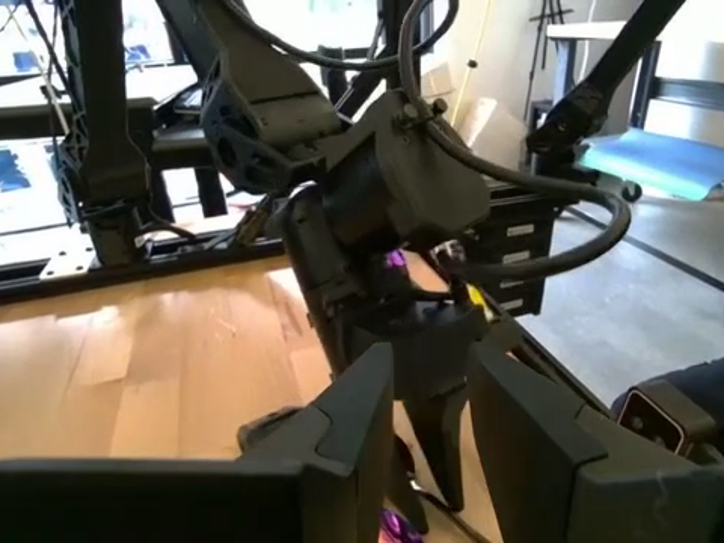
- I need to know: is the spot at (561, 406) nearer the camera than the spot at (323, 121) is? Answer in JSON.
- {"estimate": true}
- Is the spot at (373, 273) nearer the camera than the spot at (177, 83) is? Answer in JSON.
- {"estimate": true}
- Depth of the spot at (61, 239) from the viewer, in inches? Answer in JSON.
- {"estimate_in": 25.9}
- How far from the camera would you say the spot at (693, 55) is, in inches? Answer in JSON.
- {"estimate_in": 104.0}
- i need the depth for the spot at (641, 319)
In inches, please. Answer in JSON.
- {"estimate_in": 73.6}
